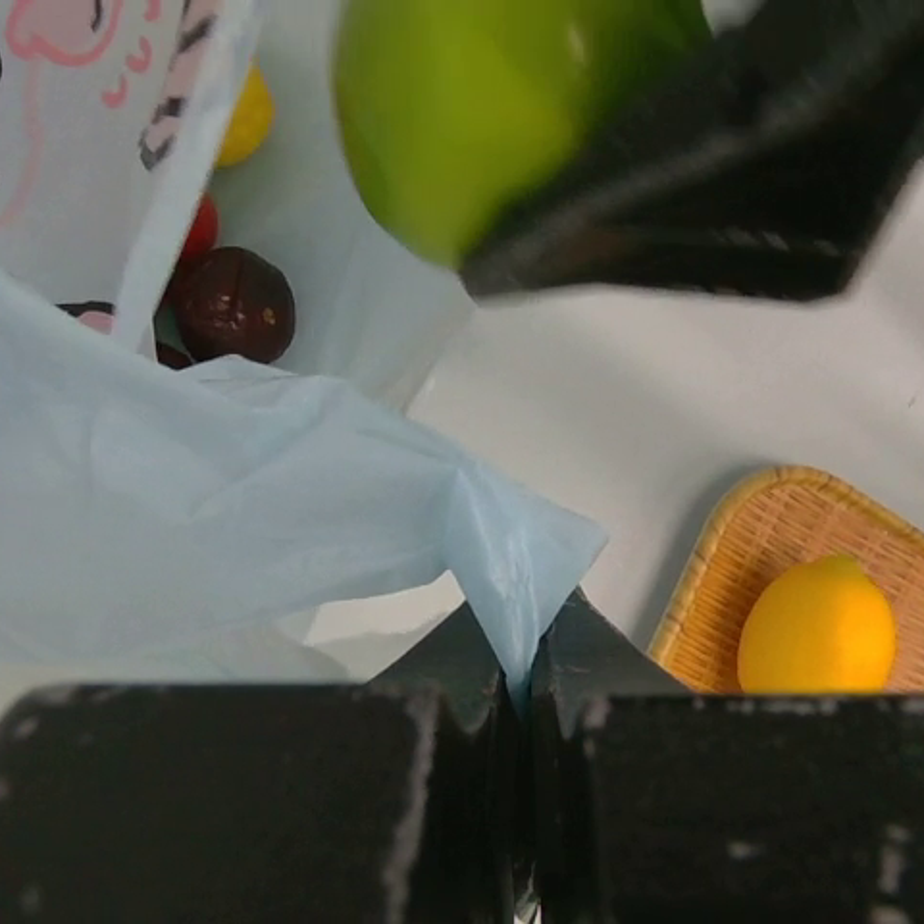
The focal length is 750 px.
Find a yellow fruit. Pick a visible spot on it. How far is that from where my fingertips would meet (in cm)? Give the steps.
Where the fingertips would meet: at (526, 557), depth ~ 14.9 cm
Yellow fruit: at (819, 630), depth ~ 33.5 cm
Forward = object depth - fingertip depth = 33.5 - 14.9 = 18.6 cm
Right of the fingertips ~ 12.8 cm
Down from the fingertips ~ 5.5 cm
Total distance = sqrt(forward**2 + right**2 + down**2) = sqrt(18.6**2 + 12.8**2 + 5.5**2) = 23.2 cm
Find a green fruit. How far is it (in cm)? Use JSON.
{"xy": [466, 97], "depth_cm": 13.1}
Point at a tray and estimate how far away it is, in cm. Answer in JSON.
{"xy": [795, 514], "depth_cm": 39.8}
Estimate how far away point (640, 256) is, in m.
0.157
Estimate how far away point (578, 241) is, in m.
0.146
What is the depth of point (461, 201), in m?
0.145
